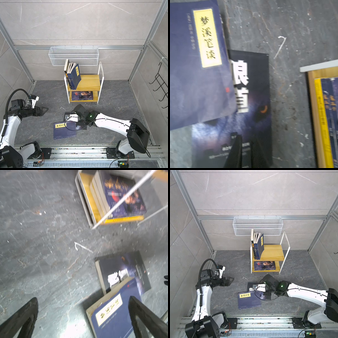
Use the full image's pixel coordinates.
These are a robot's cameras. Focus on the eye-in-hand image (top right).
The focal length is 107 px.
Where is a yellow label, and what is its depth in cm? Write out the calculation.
Location: (208, 40)
Edge pixels: (202, 9), (212, 66)
Size in the image = √((212 - 202)² + (66 - 9)²) = 58 px
True size ≈ 9.0 cm
Distance = focal length × true size / size in the image = 107 × 9.0 / 58 = 16.6 cm
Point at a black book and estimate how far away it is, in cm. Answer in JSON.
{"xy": [254, 98], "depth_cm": 21.0}
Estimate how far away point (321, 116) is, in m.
0.24
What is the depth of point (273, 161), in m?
0.23
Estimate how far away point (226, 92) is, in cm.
17.5
